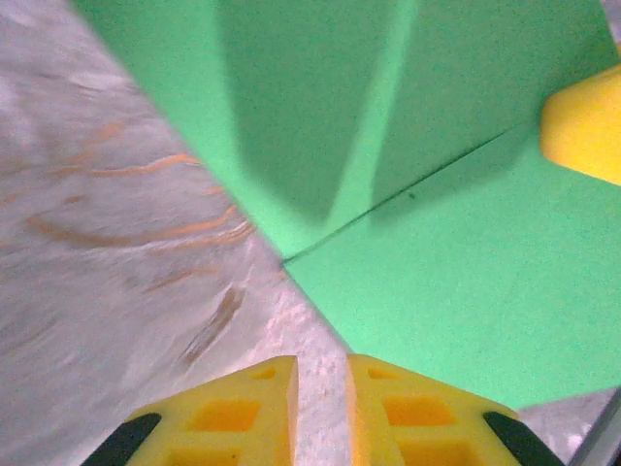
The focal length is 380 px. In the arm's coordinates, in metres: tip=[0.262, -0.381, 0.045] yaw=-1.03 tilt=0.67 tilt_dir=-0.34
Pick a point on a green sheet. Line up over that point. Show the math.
Green sheet: pixel (477, 282)
Where the gripper would land: (276, 346)
Offset right in the image ≈ 0.057 m
Offset up in the image ≈ 0.019 m
Image right, in the arm's axes = (cos(yaw), sin(yaw)) = (cos(-1.03), sin(-1.03)) = (0.515, -0.857)
Image up, in the arm's axes = (-sin(yaw), cos(yaw)) = (0.857, 0.515)
Move = offset right * image right + offset up * image up = 0.057 * (0.515, -0.857) + 0.019 * (0.857, 0.515) = (0.046, -0.039) m
Goal = tip + move = (0.262, -0.381) + (0.046, -0.039) = (0.308, -0.420) m
Length of the move = sqrt(0.046^2 + (-0.039)^2) = 0.060 m
Lined up to begin with (within 0.02 m)? 0.060 >= 0.02, so no
